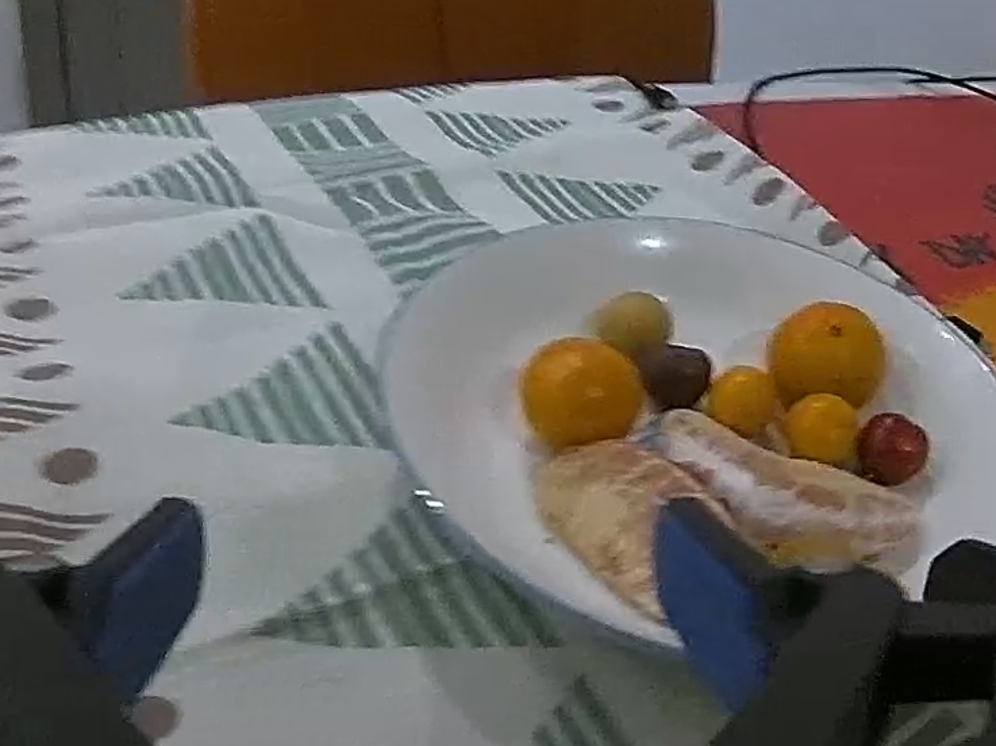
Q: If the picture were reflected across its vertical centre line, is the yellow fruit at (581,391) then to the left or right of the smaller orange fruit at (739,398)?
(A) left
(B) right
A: B
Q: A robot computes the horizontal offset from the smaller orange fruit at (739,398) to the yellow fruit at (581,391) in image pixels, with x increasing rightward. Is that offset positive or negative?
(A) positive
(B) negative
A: B
